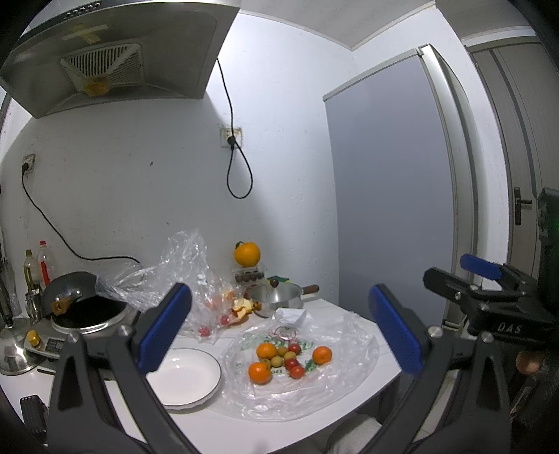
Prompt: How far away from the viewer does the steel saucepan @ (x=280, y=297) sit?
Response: 633mm

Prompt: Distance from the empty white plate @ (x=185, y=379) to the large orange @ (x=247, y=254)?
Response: 487mm

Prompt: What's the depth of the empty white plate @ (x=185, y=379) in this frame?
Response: 313mm

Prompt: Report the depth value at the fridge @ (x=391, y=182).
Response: 592mm

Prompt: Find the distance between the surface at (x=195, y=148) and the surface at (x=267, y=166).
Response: 325mm

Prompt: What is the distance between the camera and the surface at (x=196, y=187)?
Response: 785mm

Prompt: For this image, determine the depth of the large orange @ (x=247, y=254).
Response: 749mm

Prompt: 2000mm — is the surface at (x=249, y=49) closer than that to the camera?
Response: yes

